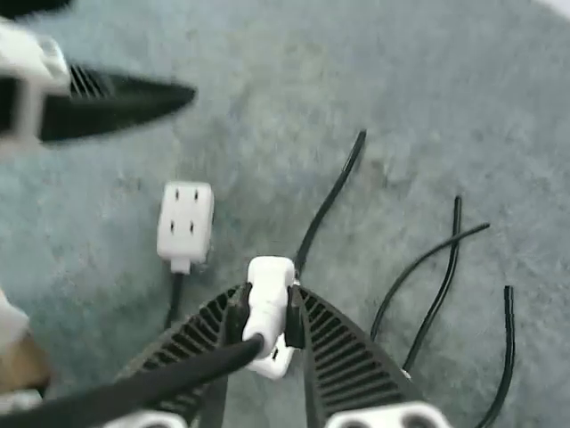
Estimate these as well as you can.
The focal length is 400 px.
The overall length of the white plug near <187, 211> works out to 57 mm.
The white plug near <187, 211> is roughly 31 mm across.
